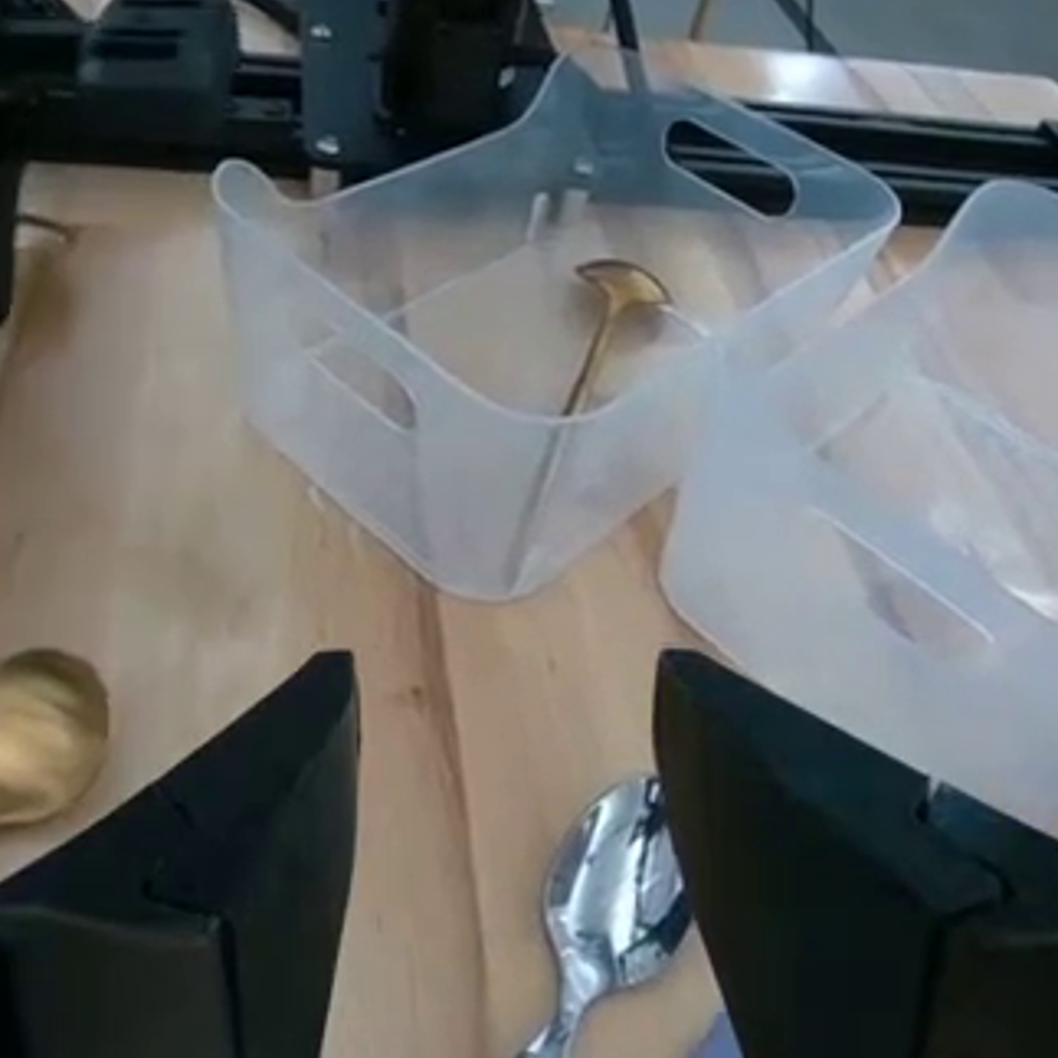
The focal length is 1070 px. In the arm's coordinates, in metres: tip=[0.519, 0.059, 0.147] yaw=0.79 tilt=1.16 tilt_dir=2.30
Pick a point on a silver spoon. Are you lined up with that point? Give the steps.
Silver spoon: at (601, 892)
Spot straight below the gripper: below the image
Error right in the image ≈ 0.049 m
Error up in the image ≈ 0.049 m
Image right, in the arm's axes = (cos(yaw), sin(yaw)) = (cos(0.79), sin(0.79)) = (0.704, 0.710)
Image up, in the arm's axes = (-sin(yaw), cos(yaw)) = (-0.710, 0.704)
Move = error right × image right + error up × image up = 0.049 × (0.704, 0.710) + 0.049 × (-0.710, 0.704) = (0.000, 0.069) m
New position = tip + move = (0.519, 0.059) + (0.000, 0.069) = (0.519, 0.128) m
Length of the move = √(0.000² + 0.069²) = 0.069 m
Lined up (within 0.02 m)? 0.069 ≥ 0.02, so no
